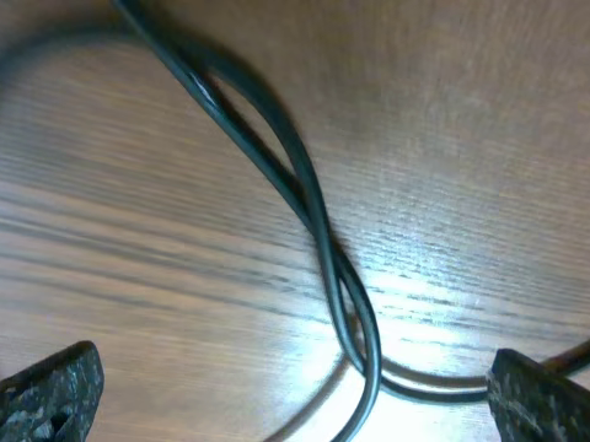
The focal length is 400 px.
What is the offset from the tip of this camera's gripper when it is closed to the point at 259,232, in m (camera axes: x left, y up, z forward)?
(0.013, 0.030, 0.049)

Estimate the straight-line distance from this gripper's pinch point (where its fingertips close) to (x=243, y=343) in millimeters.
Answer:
72

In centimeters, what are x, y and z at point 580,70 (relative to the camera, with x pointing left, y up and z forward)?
(-9.4, 5.0, 12.9)

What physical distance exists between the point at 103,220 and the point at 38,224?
0.022 meters

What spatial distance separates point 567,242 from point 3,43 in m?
0.204

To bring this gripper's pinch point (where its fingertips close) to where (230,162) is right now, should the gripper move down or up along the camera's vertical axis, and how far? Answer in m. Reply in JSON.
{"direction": "up", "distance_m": 0.054}

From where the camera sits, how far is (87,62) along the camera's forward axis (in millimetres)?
118

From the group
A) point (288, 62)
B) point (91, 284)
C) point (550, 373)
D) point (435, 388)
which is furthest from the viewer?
point (435, 388)

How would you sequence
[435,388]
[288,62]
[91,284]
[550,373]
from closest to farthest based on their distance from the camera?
[550,373] < [288,62] < [91,284] < [435,388]

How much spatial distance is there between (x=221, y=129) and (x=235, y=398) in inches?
4.59

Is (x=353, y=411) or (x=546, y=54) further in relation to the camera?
(x=353, y=411)

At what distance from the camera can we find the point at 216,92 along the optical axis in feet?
0.405

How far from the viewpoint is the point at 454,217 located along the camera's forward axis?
14.7 cm

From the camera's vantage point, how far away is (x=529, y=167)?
0.462 feet

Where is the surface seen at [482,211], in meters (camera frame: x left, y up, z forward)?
(-0.069, 0.003, 0.146)

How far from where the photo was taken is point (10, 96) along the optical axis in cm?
12.0

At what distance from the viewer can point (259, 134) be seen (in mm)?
130

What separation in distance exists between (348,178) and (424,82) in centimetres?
3.9

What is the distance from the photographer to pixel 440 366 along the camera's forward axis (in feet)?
0.575

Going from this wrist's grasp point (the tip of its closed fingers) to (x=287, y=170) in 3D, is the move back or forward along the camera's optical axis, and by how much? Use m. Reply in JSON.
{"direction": "forward", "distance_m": 0.040}

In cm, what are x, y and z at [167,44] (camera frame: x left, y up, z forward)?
(3.7, 5.2, 11.6)

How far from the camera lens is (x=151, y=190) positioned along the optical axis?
135mm

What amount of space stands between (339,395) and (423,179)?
0.339 ft

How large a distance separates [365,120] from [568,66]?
68mm

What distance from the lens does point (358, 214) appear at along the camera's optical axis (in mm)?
143

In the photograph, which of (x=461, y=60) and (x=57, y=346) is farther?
(x=57, y=346)
